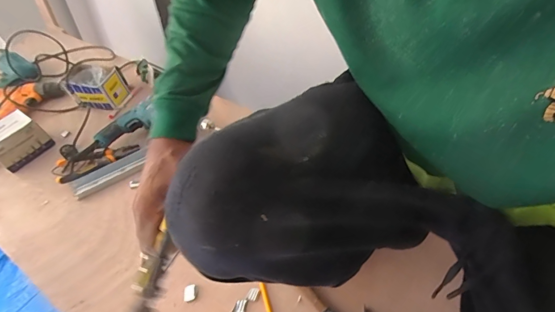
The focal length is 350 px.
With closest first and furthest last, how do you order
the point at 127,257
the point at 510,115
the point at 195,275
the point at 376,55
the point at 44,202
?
the point at 510,115, the point at 376,55, the point at 195,275, the point at 127,257, the point at 44,202

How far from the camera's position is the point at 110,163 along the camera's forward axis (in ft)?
2.901

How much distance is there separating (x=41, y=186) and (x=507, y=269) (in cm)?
98.0

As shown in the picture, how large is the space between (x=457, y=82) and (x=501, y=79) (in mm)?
33

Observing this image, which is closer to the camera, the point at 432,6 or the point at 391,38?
the point at 432,6

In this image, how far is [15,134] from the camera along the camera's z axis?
0.906 m

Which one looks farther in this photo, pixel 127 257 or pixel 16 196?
pixel 16 196

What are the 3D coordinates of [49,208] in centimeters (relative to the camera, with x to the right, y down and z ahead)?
(-51.2, 12.4, 83.1)

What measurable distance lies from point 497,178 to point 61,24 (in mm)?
2063

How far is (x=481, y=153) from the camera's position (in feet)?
0.779

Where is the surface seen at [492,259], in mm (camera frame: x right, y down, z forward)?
(183, 88, 272)

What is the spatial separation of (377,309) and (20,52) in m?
1.320

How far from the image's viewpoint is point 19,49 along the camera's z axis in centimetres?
120.9

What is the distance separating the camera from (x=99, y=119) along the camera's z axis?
1.019 m

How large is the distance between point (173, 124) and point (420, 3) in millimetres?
305

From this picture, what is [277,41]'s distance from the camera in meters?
0.531

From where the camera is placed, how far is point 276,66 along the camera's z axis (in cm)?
53.4

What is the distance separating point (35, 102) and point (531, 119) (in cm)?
123.7

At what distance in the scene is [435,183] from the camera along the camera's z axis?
12.84 inches

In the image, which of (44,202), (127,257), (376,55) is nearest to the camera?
(376,55)

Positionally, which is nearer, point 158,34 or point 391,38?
point 391,38

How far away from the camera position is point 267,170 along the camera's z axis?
0.263 metres

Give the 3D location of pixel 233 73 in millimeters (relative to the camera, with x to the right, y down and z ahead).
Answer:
(-58, -113, 500)
